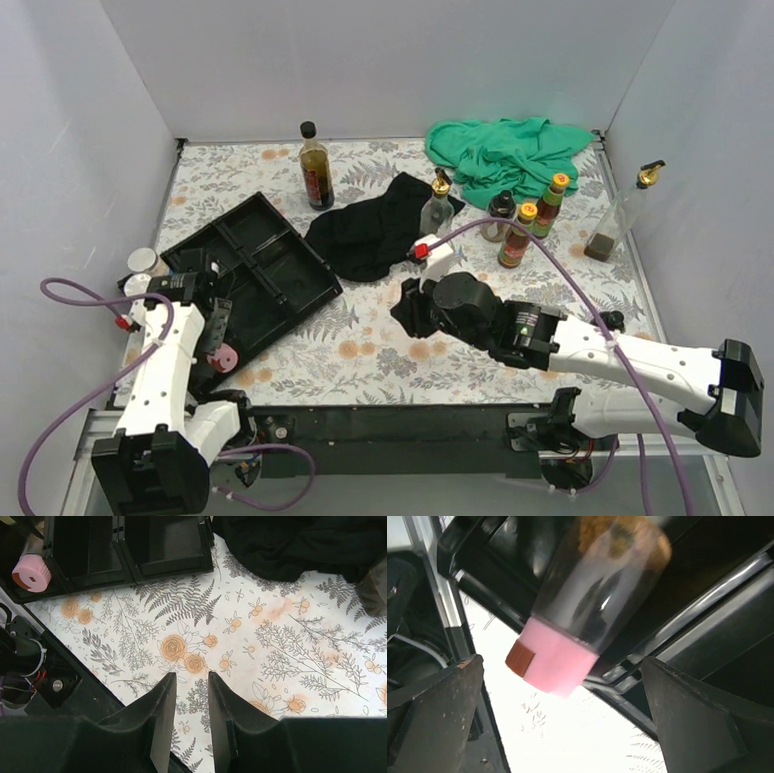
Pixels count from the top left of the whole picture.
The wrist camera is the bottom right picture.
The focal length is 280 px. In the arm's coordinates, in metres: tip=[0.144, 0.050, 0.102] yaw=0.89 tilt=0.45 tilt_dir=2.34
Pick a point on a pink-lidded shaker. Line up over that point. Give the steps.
Pink-lidded shaker: pixel (588, 616)
Where the gripper would land: (561, 661)
Gap right in the image ≈ 0.015 m
Gap up in the image ≈ 0.023 m
Image right, in the arm's axes = (cos(yaw), sin(yaw)) = (cos(0.89), sin(0.89)) = (0.629, 0.777)
Image up, in the arm's axes = (-sin(yaw), cos(yaw)) = (-0.777, 0.629)
Move = gap right · image right + gap up · image up = 0.015 · (0.629, 0.777) + 0.023 · (-0.777, 0.629) = (-0.008, 0.026) m
Target = tip + move = (0.144, 0.050) + (-0.008, 0.026) = (0.136, 0.076) m
Distance to move = √((-0.008)² + 0.026²) = 0.027 m
Lined up to begin with (within 0.02 m)? 0.027 ≥ 0.02, so no
